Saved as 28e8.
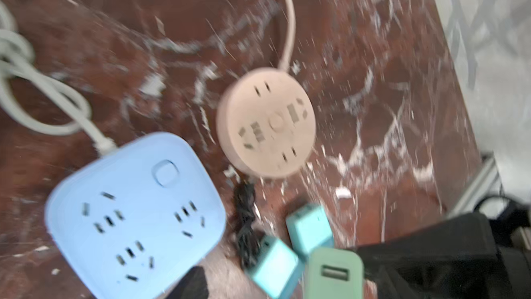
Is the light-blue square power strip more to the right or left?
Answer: left
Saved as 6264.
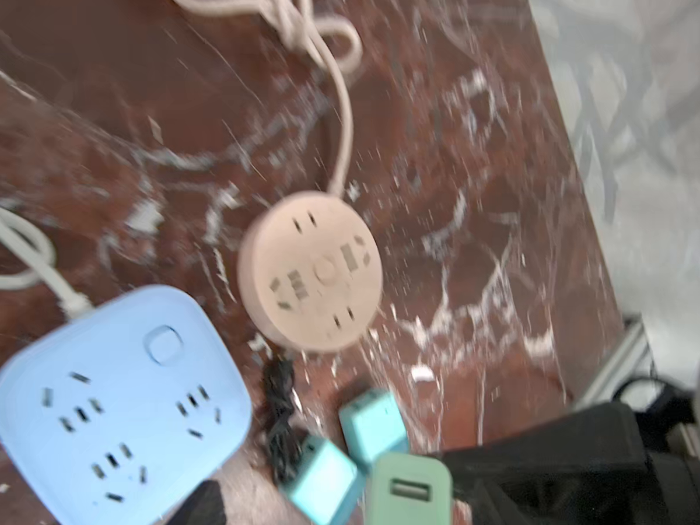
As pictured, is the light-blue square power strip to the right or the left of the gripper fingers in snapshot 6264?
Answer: left
